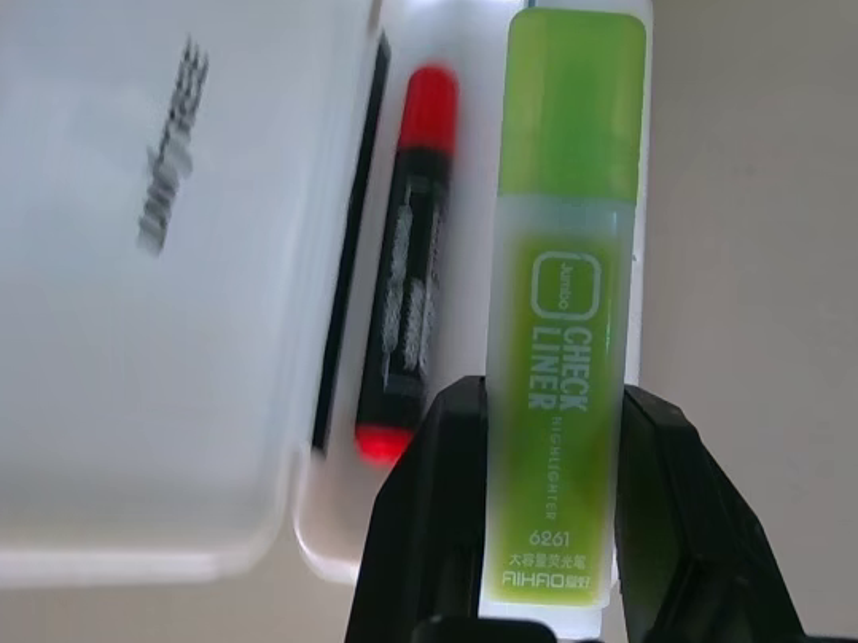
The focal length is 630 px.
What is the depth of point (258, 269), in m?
0.172
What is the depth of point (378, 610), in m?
0.070
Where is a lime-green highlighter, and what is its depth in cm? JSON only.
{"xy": [575, 64], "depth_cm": 9.7}
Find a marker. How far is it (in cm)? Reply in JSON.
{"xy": [401, 327], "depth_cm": 17.6}
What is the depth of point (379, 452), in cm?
17.1
